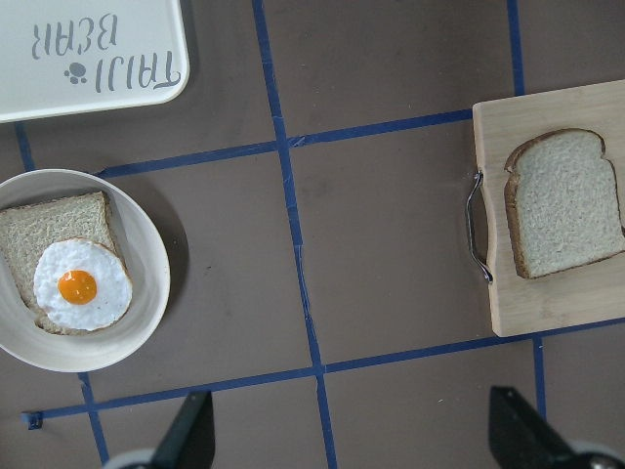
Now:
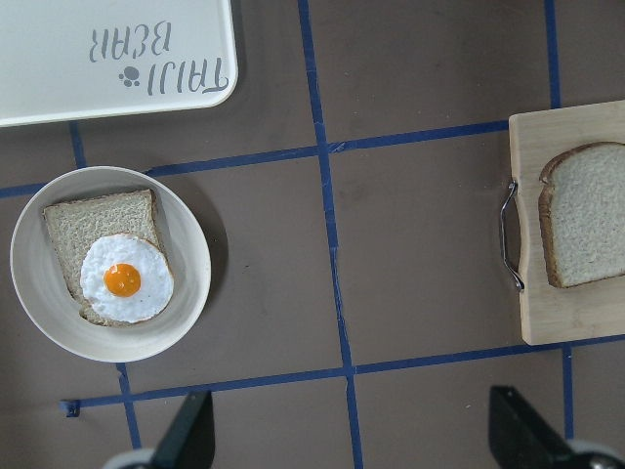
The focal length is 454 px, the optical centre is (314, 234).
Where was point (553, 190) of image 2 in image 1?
[518, 179]
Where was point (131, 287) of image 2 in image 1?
[87, 294]
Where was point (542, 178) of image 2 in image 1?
[507, 167]
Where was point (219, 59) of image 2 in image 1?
[169, 52]
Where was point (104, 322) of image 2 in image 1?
[62, 331]
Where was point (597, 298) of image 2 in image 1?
[566, 287]
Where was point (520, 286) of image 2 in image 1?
[489, 278]
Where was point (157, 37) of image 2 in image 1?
[103, 31]
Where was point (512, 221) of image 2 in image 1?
[478, 212]
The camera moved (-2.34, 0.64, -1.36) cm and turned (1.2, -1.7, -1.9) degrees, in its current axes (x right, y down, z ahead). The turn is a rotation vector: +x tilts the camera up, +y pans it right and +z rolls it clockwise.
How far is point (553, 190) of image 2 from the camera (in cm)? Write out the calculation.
In image 1: (518, 179)
Lens distortion: small
With the camera's turn undone = (518, 179) rotated by (-1.2, 1.7, 1.9) degrees = (536, 195)
Disparity in x = 536 - 553 = -17 px
Pixels from centre = 536 - 314 = 222 px
Depth = (focal length * move right - pixels from centre * move ahead) / disparity = (454 * (-2.34) - 222 * (-1.36)) / (-17) = (-1062.36 - (-301.92)) / (-17) = -760.44 / (-17) = 44.7 cm
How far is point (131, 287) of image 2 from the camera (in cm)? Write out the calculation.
In image 1: (87, 294)
Lens distortion: small
With the camera's turn undone = (87, 294) rotated by (-1.2, 1.7, 1.9) degrees = (101, 296)
Disparity in x = 101 - 131 = -30 px
Pixels from centre = 101 - 314 = -213 px
Depth = (focal length * move right - pixels from centre * move ahead) / disparity = (454 * (-2.34) - (-213) * (-1.36)) / (-30) = (-1062.36 - 289.68) / (-30) = -1352.04 / (-30) = 45.1 cm
